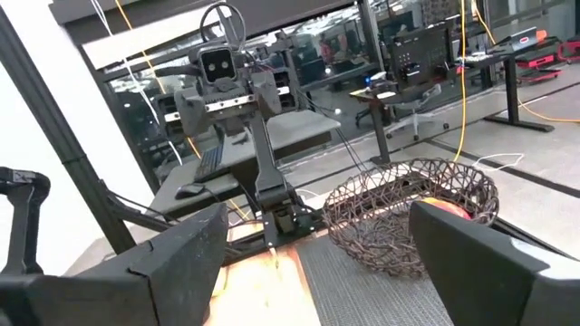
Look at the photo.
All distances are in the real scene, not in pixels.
distance from the point at (241,177) to the point at (541,217) is roughly 1.75 metres
distance from the point at (421,20) to the point at (150,42) is roughly 3.29 metres
distance from the point at (419,121) to the point at (350,55) is roughly 1.21 metres
The camera sees the point at (419,121) at a depth of 3.69 metres.
From the viewpoint of this photo, the point at (134,209) is 0.66 metres away.
